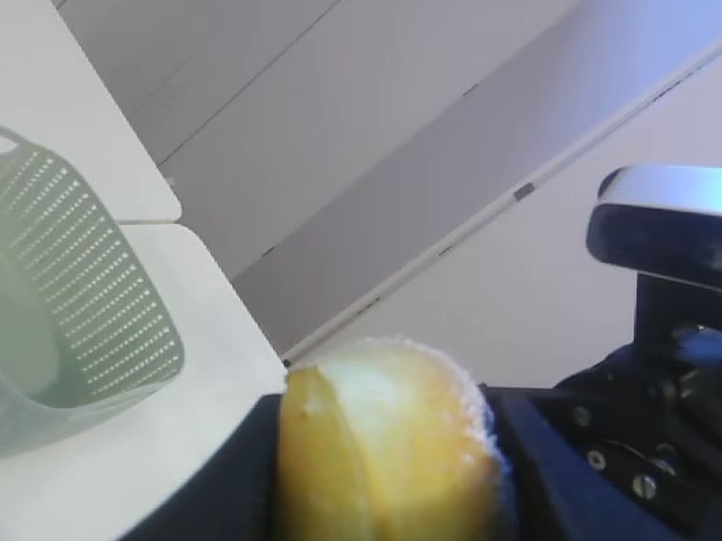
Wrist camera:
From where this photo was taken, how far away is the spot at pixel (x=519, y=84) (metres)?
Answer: 1.477 metres
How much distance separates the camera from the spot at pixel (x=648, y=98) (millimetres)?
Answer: 1251 millimetres
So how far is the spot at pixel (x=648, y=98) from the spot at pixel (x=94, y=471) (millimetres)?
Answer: 1159 millimetres
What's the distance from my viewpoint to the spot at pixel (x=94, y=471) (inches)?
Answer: 19.0 inches
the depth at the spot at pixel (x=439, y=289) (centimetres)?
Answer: 138.8 centimetres
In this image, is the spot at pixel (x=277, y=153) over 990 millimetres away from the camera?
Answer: yes
